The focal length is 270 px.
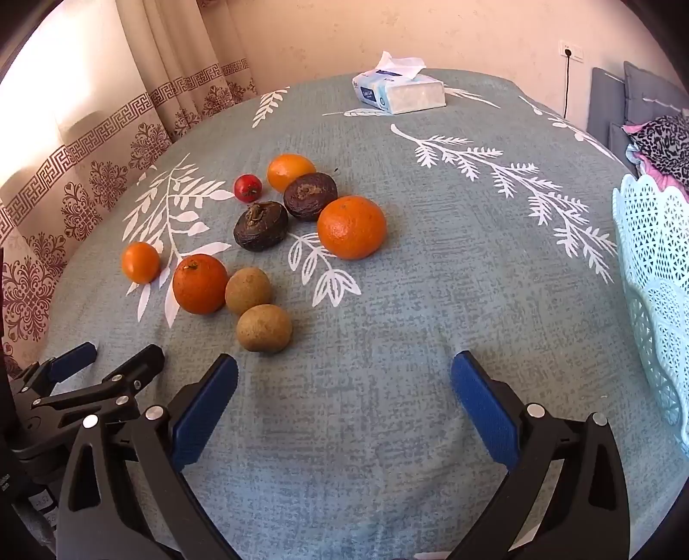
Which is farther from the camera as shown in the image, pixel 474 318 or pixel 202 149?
pixel 202 149

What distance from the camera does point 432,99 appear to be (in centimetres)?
28.7

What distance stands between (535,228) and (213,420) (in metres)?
0.211

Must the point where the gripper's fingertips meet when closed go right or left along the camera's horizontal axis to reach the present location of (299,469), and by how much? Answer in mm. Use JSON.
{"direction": "left", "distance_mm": 19}

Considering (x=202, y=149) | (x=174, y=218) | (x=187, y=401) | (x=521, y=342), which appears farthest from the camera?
(x=202, y=149)

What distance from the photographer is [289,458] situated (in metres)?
0.094

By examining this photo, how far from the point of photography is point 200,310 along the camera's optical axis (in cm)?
14.5

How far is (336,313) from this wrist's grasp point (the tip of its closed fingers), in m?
0.023

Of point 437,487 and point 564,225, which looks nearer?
point 437,487

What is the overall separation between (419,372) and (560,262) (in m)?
0.117

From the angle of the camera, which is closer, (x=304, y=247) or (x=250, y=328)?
(x=250, y=328)

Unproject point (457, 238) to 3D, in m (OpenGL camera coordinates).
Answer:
(0.072, 0.028, -0.153)

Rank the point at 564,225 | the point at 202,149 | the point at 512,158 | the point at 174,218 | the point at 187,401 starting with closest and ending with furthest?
the point at 187,401, the point at 564,225, the point at 512,158, the point at 174,218, the point at 202,149

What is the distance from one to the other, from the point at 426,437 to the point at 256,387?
82 millimetres

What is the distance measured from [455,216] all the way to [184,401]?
182 mm

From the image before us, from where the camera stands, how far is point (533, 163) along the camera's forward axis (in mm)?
192

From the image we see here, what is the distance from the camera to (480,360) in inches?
4.15

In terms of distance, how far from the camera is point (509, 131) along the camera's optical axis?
236 mm

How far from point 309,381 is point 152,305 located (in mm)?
151

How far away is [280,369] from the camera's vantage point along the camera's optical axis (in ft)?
0.402

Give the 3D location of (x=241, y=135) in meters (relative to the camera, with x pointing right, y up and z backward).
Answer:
(-0.166, 0.243, -0.367)

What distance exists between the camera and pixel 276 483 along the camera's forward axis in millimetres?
87

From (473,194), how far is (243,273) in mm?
170

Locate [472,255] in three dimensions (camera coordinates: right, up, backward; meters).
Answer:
(0.077, 0.016, -0.143)

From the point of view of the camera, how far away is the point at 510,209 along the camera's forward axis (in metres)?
0.160

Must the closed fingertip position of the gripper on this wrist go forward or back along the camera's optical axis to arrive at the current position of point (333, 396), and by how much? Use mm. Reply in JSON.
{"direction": "back", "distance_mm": 19}

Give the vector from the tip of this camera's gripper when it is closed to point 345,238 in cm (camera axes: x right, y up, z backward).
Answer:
(0.1, 6.1, -1.3)
